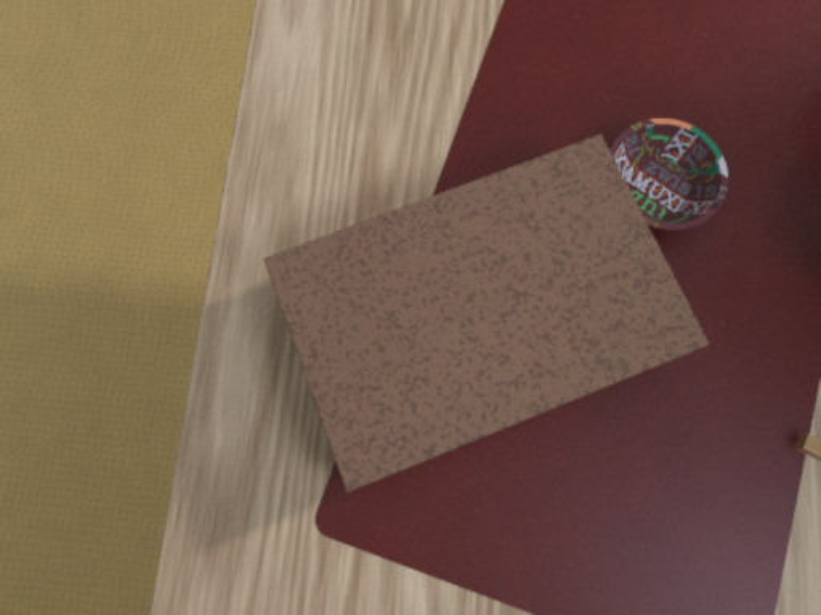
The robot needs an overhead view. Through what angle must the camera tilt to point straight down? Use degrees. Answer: 13 deg
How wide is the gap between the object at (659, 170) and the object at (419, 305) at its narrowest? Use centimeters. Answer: 0.5 centimetres
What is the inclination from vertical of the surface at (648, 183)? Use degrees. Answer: 90 deg
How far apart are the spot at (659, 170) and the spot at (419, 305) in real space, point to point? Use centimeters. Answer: 22.1 centimetres
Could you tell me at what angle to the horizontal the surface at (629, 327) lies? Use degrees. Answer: 0 deg
